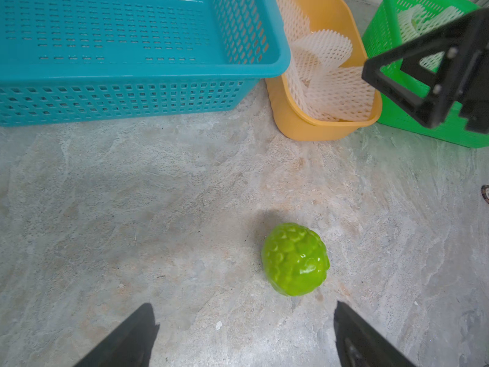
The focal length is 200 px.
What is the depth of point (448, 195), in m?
0.389
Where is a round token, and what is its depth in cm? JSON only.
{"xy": [488, 194], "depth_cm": 42.0}
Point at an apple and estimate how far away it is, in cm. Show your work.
Pixel: (294, 259)
Edges: (263, 267), (326, 250)
Size in the image = √((326 − 263)² + (267 − 250)²) = 65 px
Real size ≈ 6.9 cm
Distance = focal length × real size ÷ size in the image = 200 × 6.9 ÷ 65 = 21.2 cm
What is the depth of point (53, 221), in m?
0.211
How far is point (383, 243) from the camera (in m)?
0.320
